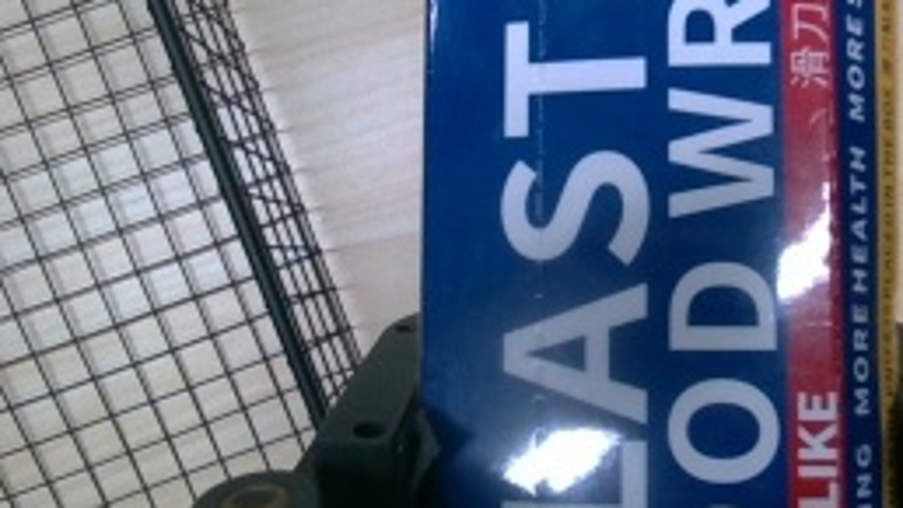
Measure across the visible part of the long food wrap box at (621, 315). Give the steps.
Physical span ≈ 4.4 cm
Opposite edges: (425, 315), (890, 315)
Apparent span = 890 − 425 = 465 px
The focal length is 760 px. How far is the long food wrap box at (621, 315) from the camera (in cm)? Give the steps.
Depth = focal length × physical span ÷ apparent span = 760 × 4.4 ÷ 465 = 7.2 cm
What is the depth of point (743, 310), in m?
0.07
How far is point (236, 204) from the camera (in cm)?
16.2
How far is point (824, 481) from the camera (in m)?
0.07
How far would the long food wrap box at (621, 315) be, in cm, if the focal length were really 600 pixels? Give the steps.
Depth = focal length × physical span ÷ apparent span = 600 × 4.4 ÷ 465 = 5.7 cm
